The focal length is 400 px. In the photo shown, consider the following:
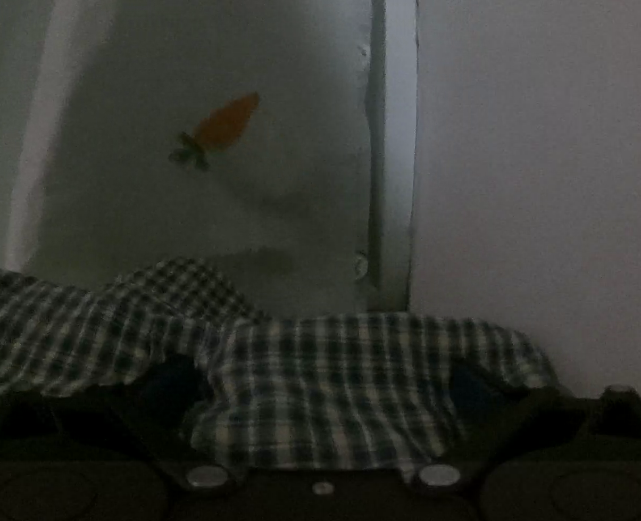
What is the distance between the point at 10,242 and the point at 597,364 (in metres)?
0.334

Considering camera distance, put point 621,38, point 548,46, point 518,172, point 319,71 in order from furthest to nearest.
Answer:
1. point 319,71
2. point 518,172
3. point 548,46
4. point 621,38

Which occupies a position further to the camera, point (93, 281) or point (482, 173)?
point (93, 281)

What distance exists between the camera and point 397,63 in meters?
0.212

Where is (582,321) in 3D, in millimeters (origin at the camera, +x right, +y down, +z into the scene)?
(99, 23, 126)

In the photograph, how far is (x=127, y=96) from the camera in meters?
0.191

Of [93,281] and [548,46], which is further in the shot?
[93,281]

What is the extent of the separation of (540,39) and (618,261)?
0.305ft

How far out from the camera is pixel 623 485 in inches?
1.63

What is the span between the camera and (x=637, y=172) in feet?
0.310

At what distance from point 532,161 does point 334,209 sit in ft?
0.428

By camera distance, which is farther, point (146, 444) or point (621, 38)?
point (621, 38)

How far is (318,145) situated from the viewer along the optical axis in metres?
0.227

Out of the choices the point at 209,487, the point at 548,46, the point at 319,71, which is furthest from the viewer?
the point at 319,71

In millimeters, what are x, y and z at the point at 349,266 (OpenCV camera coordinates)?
(20, 4, 271)

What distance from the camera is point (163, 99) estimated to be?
19.6 centimetres

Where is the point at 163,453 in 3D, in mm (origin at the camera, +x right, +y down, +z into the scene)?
(-28, 34, 61)

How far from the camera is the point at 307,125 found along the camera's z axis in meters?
0.220

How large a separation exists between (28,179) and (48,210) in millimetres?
25

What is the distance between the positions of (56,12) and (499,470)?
0.271 metres

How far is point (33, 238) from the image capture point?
0.701 feet

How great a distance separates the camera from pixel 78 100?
7.24 inches
